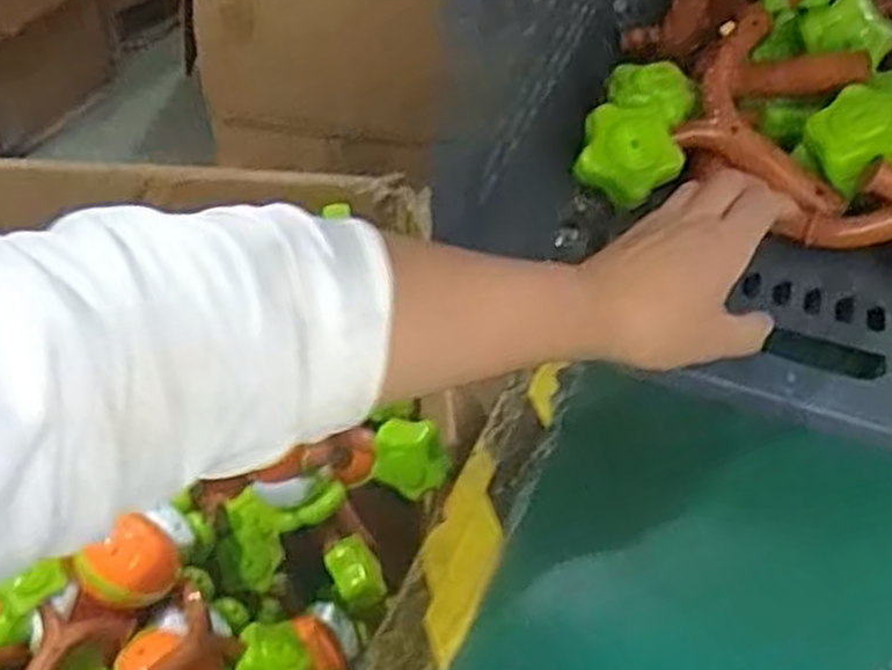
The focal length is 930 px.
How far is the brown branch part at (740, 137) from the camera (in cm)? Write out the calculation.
Edges: (750, 15), (830, 215)
Physical span ≈ 14.0 cm
Span in the image = √((830 - 750)² + (215 - 15)²) = 215 px
Depth = focal length × physical span / span in the image = 930 × 14.0 / 215 = 60.6 cm
